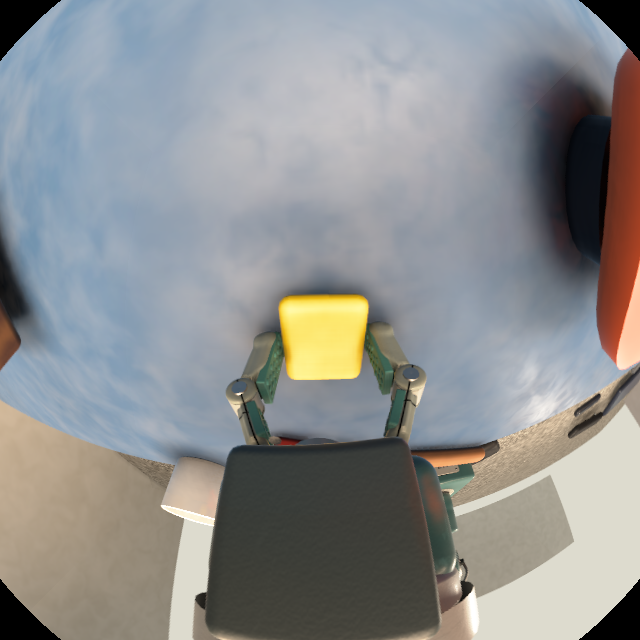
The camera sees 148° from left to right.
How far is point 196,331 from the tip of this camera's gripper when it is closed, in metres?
0.07

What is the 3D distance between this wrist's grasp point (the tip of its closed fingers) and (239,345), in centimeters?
4.6

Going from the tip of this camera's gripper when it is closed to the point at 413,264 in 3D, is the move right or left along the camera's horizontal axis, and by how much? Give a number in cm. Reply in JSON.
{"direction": "right", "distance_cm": 4.0}

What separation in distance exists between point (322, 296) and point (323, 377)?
1.79 inches

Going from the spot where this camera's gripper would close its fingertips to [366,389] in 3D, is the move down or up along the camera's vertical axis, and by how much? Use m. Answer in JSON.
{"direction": "down", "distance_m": 0.030}

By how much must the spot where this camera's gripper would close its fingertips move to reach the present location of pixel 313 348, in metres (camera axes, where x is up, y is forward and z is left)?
(0.001, -0.004, 0.005)

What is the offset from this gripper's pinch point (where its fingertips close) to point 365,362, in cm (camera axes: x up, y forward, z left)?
(-1.0, 1.7, -2.4)

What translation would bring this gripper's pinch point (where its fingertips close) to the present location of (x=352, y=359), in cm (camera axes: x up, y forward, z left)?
(-0.5, 0.1, -1.4)

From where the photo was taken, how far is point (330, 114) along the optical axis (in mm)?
69

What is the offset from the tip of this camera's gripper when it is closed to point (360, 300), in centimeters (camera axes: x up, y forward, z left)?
(2.2, -1.5, -1.5)

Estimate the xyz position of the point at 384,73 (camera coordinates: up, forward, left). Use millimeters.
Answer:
(92, 57, -24)

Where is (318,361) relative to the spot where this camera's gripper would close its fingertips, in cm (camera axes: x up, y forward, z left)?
(-0.6, 0.1, 0.3)

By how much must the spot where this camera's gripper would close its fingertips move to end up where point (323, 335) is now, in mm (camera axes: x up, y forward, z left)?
(7, -8, 0)

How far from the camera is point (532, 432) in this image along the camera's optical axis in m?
2.28

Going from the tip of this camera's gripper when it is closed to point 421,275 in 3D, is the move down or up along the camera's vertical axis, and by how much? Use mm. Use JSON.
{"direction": "up", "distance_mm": 35}

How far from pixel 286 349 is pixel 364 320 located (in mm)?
39

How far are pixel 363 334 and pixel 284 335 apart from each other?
36mm

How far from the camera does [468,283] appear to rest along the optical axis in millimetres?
109

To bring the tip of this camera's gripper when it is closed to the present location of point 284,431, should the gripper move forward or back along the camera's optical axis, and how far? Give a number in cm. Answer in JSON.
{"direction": "forward", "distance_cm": 5.9}

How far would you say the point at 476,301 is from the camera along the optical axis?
11.5cm
